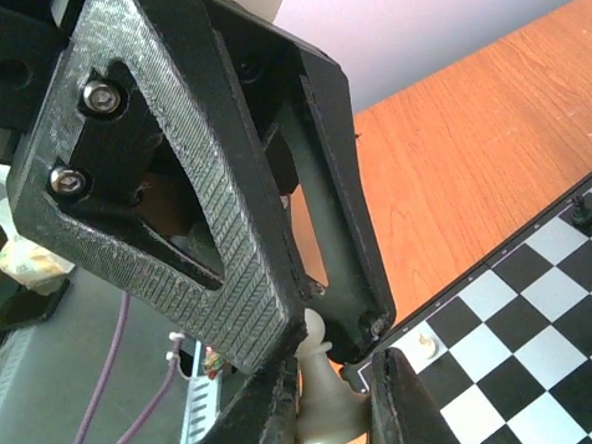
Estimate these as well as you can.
How far is the spot at 435,215 from where the picture was taken? In centimeters, please. Digits only.
=> 44.5
Could you estimate how far the spot at 166,432 is from the camera? In centimeters, please. Digits only.
=> 47.2
Find which of the spot at 498,443 and the spot at 197,263 lies farther from the camera.
=> spot at 498,443
depth of the spot at 279,238
In centimeters, please. Digits only.
=> 8.2
